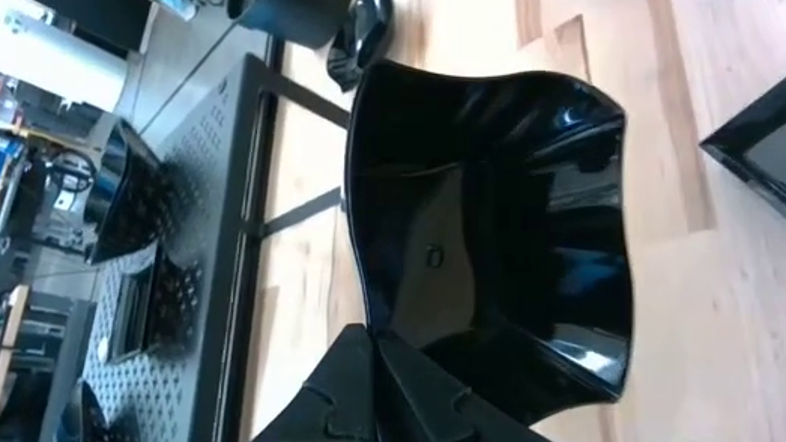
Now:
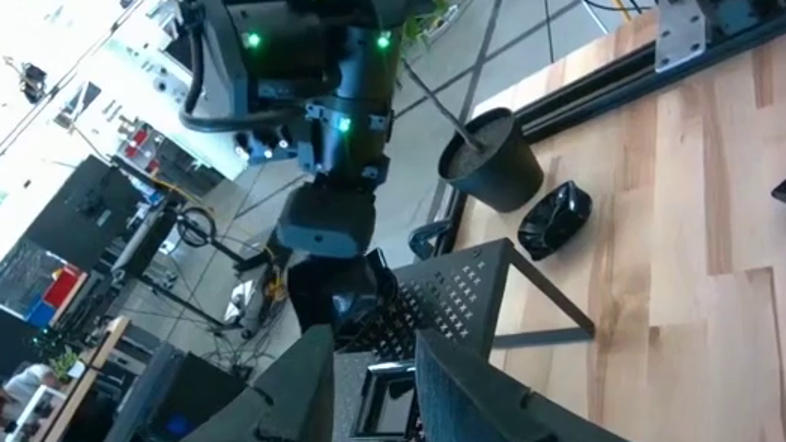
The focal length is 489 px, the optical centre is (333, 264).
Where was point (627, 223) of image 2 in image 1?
[434, 15]
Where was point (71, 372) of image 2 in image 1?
out of view
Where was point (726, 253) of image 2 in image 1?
[534, 14]
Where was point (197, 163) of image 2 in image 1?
[66, 101]
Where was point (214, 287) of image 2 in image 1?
hidden
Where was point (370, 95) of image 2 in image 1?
moved
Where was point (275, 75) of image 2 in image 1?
moved
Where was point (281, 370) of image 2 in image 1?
on the gripper
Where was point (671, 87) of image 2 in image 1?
out of view
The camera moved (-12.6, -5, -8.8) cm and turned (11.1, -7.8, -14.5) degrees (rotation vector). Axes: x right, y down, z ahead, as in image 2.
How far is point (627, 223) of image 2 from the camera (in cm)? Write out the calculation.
In image 1: (434, 15)
Lens distortion: small
Without the rotation = (434, 15) rotated by (-11.1, 7.8, 14.5) degrees = (542, 155)
Shift in x = 542 − 627 = -85 px
Pixels from centre = 542 − 333 = 209 px
Depth = (focal length × move right − pixels from centre × move ahead) ÷ shift = (489 × (-12.6) − 209 × (-8.8)) ÷ (-85) = (-6161.4 − (-1839.2)) ÷ (-85) = -4322.2 ÷ (-85) = 50.8 cm
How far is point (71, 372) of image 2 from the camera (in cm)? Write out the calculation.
In image 1: out of view, so can't triangulate
Depth by eye ≈ 278.6 cm
